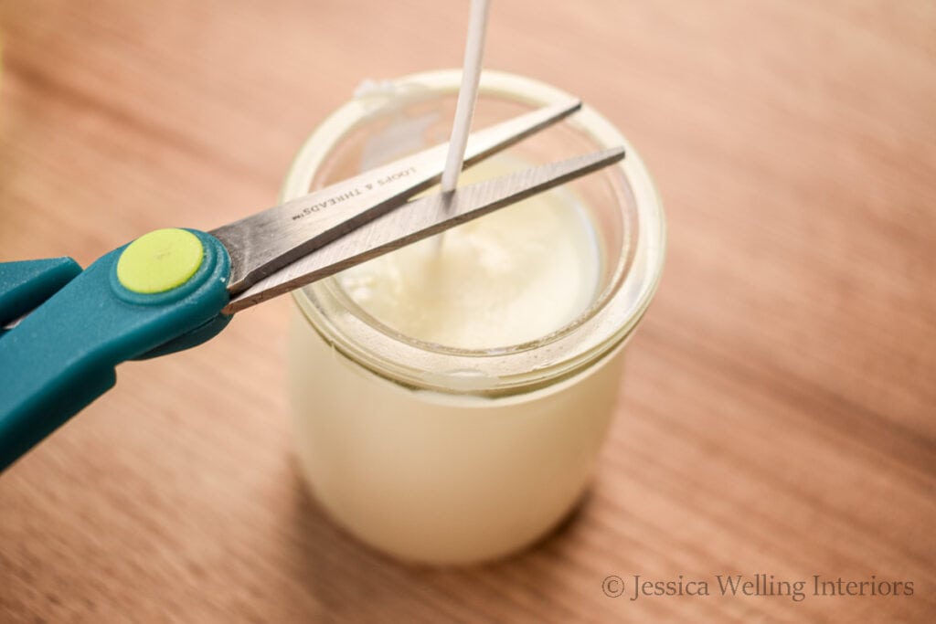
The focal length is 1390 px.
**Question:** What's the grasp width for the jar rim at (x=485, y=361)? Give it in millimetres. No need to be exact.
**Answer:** 69 mm

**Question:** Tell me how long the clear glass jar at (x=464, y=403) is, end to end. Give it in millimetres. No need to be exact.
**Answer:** 94 mm

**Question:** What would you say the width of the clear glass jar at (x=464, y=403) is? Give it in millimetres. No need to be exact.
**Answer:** 63 mm

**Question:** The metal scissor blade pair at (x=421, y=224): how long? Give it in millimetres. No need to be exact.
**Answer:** 76 mm

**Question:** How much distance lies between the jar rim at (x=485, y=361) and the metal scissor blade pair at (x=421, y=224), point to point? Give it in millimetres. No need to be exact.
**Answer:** 27 mm

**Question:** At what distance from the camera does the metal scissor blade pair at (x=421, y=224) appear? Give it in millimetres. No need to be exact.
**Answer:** 244 mm

